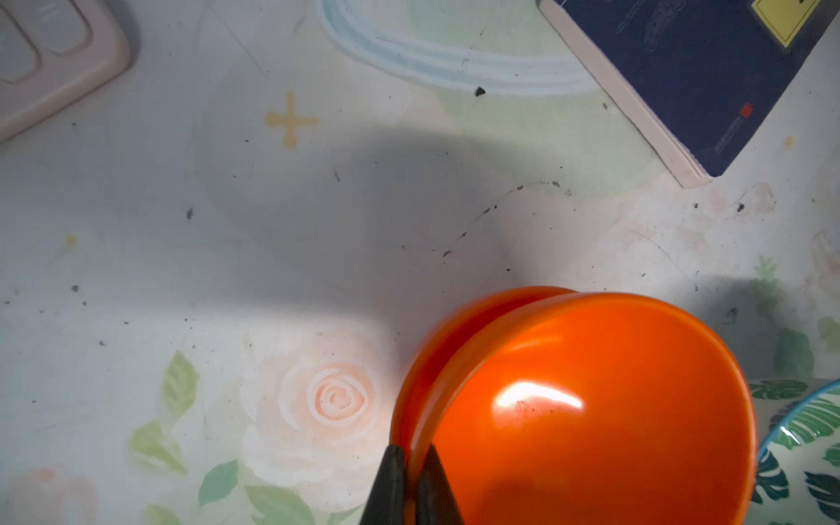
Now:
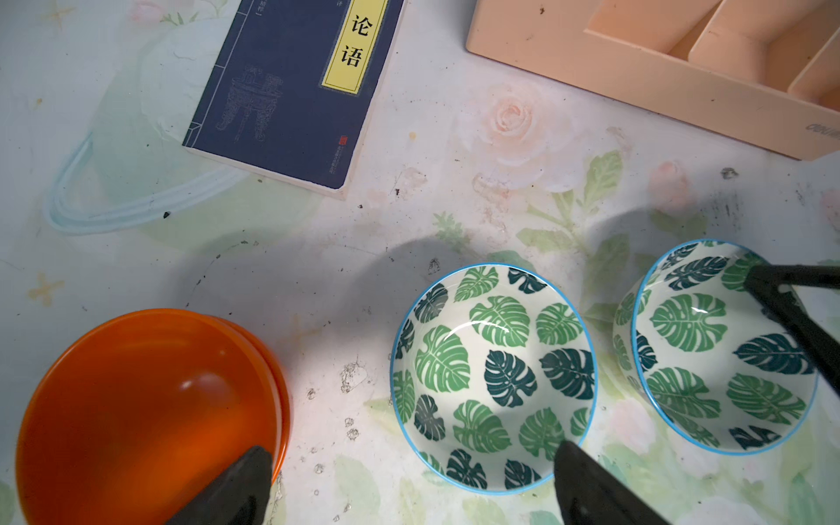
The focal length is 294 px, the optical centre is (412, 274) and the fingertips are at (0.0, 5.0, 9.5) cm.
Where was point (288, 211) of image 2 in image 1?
[619, 169]
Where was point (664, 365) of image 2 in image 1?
out of view
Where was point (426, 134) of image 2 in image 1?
[802, 147]
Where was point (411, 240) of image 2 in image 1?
[724, 275]
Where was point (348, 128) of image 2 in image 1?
[758, 97]
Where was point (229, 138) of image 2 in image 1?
[612, 23]
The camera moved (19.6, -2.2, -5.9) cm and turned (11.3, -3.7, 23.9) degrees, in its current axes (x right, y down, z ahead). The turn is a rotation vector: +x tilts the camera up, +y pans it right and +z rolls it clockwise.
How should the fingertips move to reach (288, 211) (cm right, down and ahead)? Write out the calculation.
Same point in image 1: (619, 169)
Lens distortion: small
With the camera's turn undone = (619, 169) rotated by (-11.3, 3.7, -23.9) degrees = (583, 152)
Disparity in x = 583 - 288 = 295 px
Pixels from centre = 583 - 412 = 171 px
Depth = (focal length · move right - pixels from centre · move ahead) / disparity = (294 · 19.6 - 171 · (-5.9)) / 295 = (5762.4 - (-1008.9)) / 295 = 6771.3 / 295 = 23.0 cm
Right of the camera ≈ -9.7 cm
Down from the camera ≈ -4.6 cm
From the fingertips = (right, down, depth) - fingertips = (-9.7, -4.6, 23.0) - (0.0, 5.0, 9.5) = (-9.7, -9.6, 13.5) cm
Would the fingertips close on that exact spot? no
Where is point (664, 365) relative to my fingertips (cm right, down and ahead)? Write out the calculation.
Same point in image 1: out of view, so can't triangulate
Estimated depth ≈ 22.3 cm
Right of the camera ≈ 19.2 cm
Down from the camera ≈ 6.4 cm
From the fingertips = (right, down, depth) - fingertips = (19.2, 6.4, 22.3) - (0.0, 5.0, 9.5) = (19.2, 1.4, 12.8) cm
Would the fingertips close on that exact spot? no
